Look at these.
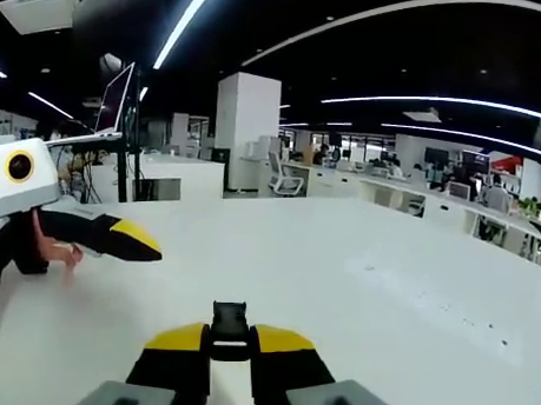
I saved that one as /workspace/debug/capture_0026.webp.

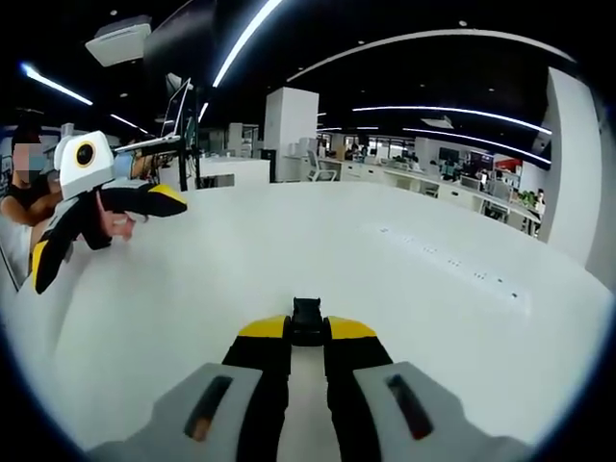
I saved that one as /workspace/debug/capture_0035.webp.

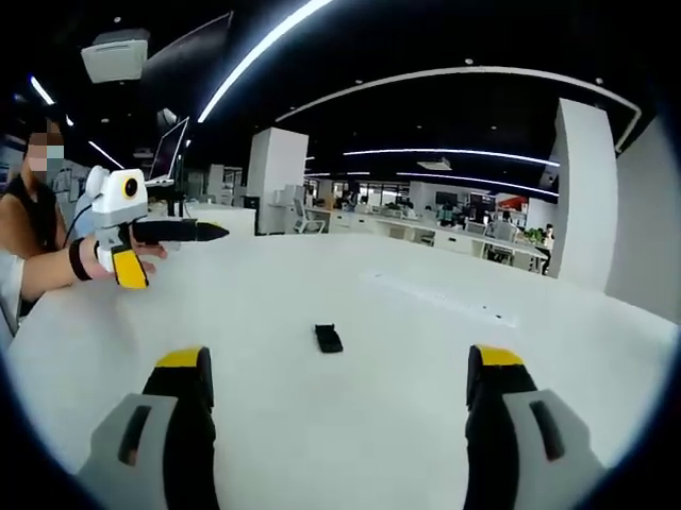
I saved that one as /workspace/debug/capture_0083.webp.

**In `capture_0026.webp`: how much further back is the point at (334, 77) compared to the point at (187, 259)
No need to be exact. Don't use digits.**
four hundred fourteen centimetres

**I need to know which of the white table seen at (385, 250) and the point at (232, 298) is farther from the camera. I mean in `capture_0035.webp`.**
the white table seen at (385, 250)

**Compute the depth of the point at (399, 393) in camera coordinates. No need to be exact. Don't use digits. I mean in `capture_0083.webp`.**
fourteen centimetres

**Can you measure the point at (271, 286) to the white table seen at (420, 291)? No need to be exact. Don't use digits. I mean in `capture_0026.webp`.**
twenty-one centimetres

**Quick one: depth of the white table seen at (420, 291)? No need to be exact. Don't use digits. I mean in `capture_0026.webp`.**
twenty-eight centimetres

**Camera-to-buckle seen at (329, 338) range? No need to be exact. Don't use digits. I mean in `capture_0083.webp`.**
twenty centimetres

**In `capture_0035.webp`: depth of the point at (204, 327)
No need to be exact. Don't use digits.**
thirteen centimetres

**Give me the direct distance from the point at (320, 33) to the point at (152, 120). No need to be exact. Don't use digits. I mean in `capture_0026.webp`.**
four hundred two centimetres

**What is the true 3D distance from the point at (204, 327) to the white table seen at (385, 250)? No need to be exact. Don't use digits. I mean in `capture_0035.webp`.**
twenty-three centimetres

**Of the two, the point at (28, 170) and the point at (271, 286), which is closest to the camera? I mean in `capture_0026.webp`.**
the point at (28, 170)

